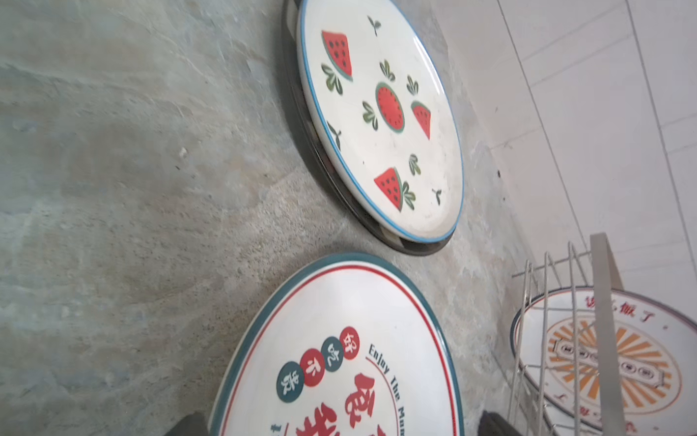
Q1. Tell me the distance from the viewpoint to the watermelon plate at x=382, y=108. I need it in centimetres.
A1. That's 27 centimetres.

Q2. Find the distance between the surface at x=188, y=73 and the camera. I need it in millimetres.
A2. Approximately 174 millimetres.

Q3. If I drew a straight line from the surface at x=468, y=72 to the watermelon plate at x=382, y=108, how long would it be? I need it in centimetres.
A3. 34 centimetres or so.

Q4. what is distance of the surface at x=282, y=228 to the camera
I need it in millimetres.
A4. The surface at x=282, y=228 sits about 192 millimetres away.

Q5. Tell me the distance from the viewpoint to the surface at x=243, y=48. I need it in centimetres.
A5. 21 centimetres or so.

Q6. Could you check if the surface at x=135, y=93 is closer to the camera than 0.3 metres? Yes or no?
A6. yes

